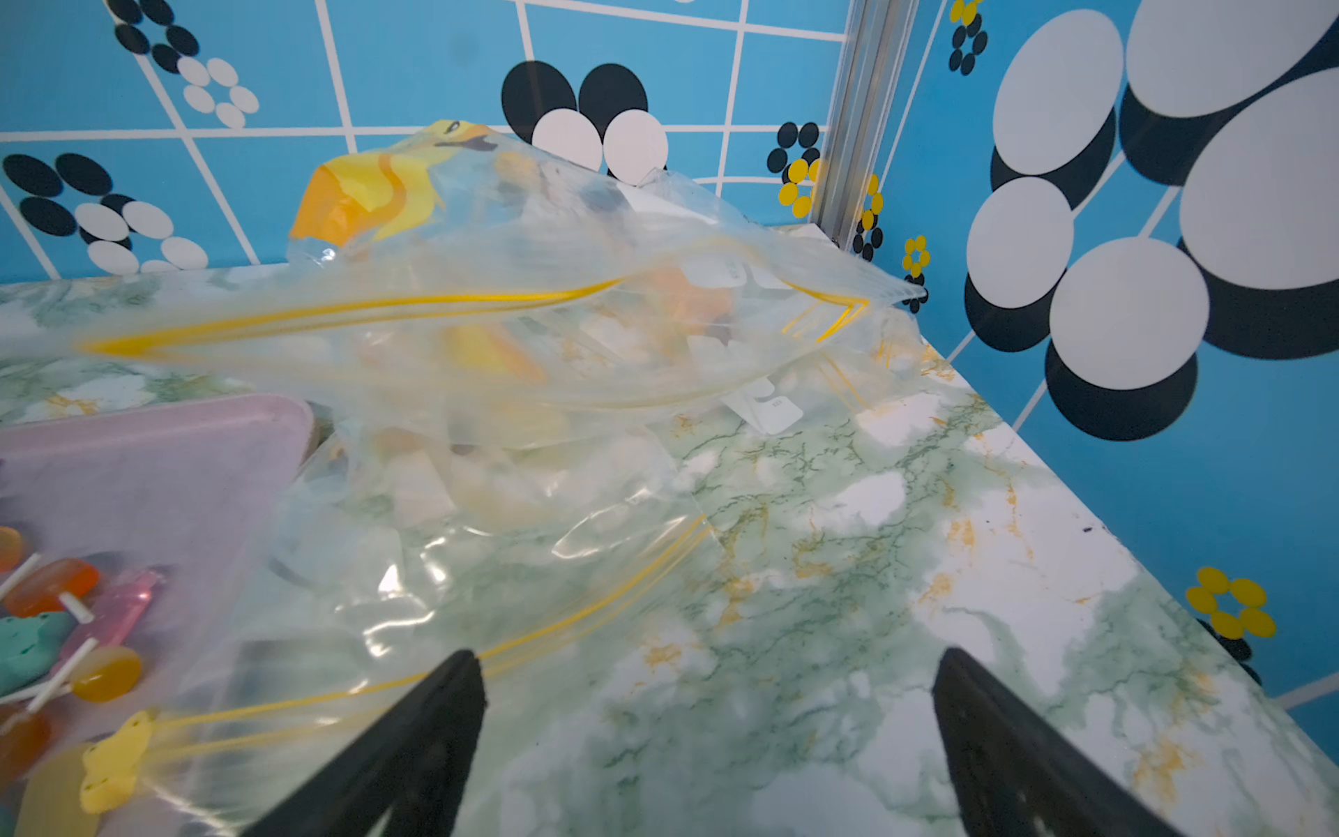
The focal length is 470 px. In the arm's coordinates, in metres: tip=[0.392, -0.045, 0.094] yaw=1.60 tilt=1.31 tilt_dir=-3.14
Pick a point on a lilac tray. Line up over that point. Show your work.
Lilac tray: pixel (150, 486)
Going straight down, the gripper lands at: (679, 782)
Offset right in the picture ~ -0.232 m
Offset up in the picture ~ 0.092 m
Picture right, in the arm's axes = (cos(yaw), sin(yaw)) = (cos(1.60), sin(1.60)) = (-0.029, 1.000)
Picture up, in the arm's axes = (-sin(yaw), cos(yaw)) = (-1.000, -0.029)
Move = offset right * picture right + offset up * picture up = -0.232 * (-0.029, 1.000) + 0.092 * (-1.000, -0.029) = (-0.085, -0.235) m
Target = tip + move = (0.392, -0.045) + (-0.085, -0.235) = (0.307, -0.280) m
Length of the move = sqrt((-0.085)**2 + (-0.235)**2) = 0.250 m
Lined up already (within 0.02 m)? 0.250 >= 0.02, so no
